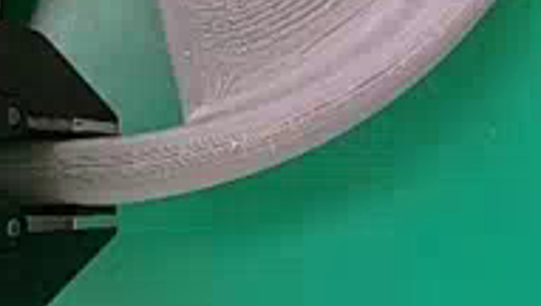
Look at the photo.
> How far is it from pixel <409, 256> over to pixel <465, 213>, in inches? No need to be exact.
1 inch
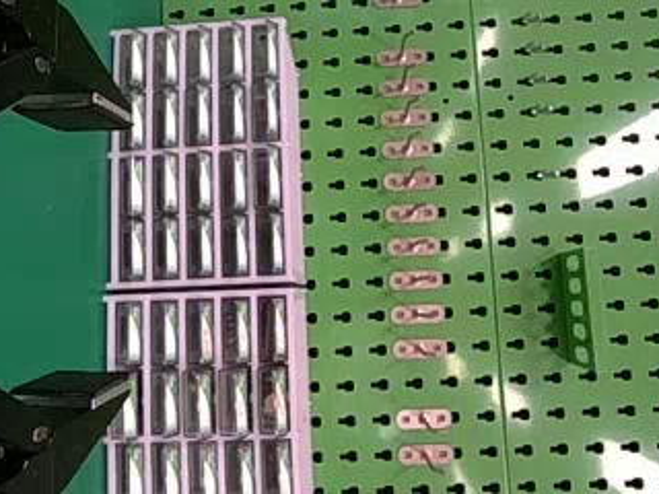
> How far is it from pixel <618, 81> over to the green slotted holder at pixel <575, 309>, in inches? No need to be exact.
14 inches
